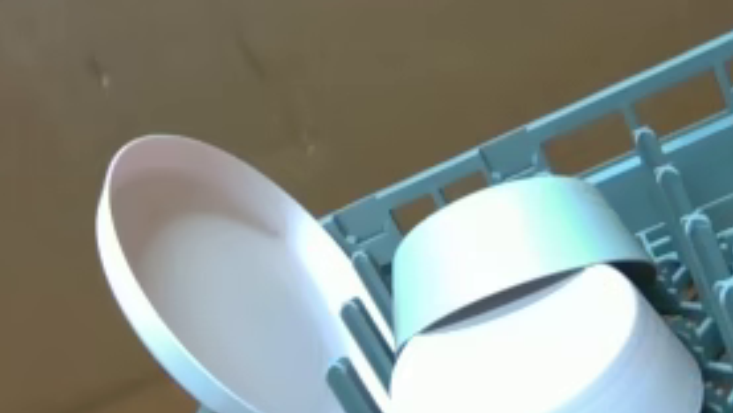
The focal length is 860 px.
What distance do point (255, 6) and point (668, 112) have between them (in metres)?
0.28

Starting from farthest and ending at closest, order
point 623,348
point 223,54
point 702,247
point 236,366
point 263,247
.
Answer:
point 223,54
point 263,247
point 236,366
point 702,247
point 623,348

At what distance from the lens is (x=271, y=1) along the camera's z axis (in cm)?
58.2

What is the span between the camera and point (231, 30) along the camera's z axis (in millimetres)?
592

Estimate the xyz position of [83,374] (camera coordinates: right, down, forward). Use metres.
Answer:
(-0.234, 0.141, 0.725)

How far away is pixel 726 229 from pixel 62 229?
0.48 m

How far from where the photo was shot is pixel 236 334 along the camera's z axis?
41.3 cm

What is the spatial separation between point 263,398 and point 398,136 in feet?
0.90

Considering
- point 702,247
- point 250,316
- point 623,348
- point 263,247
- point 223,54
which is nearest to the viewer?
point 623,348

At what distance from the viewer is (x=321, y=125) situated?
2.012 feet

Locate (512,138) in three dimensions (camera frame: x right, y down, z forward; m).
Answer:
(0.082, -0.037, 0.479)

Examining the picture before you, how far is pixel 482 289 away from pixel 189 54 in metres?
0.35

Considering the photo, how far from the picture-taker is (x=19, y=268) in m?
0.69

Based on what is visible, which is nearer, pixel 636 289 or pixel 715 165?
pixel 636 289

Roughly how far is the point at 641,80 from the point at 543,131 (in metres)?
0.06

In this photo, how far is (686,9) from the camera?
0.55 m

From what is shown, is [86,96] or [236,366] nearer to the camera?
[236,366]

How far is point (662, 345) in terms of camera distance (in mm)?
293

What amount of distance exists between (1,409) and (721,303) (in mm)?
661

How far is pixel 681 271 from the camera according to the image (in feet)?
1.42

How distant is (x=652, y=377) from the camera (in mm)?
280

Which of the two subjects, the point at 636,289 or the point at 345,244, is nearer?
the point at 636,289

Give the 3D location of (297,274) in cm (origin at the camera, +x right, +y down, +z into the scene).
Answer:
(-3.7, 3.8, 48.1)
